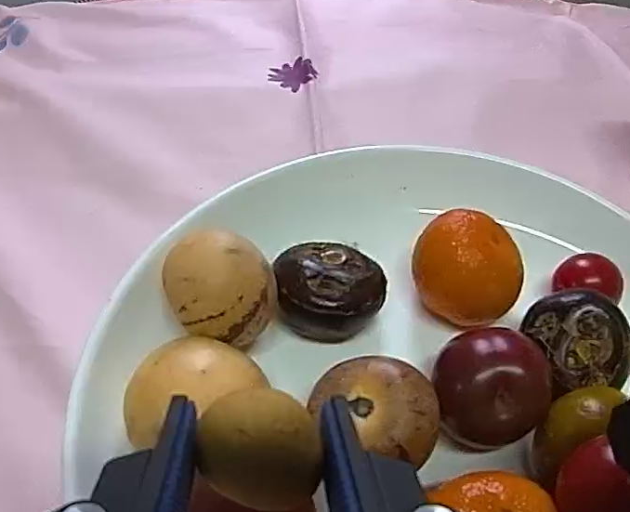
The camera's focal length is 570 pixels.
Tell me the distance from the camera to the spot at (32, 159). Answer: About 10.7 inches.
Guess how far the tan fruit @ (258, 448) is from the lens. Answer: About 4.1 inches.
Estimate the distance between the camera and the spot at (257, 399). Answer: About 4.4 inches.
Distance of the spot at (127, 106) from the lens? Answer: About 11.9 inches.
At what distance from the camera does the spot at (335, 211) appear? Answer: About 9.5 inches.
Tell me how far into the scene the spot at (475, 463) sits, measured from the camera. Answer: About 7.0 inches.
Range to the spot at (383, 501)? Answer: About 3.4 inches.
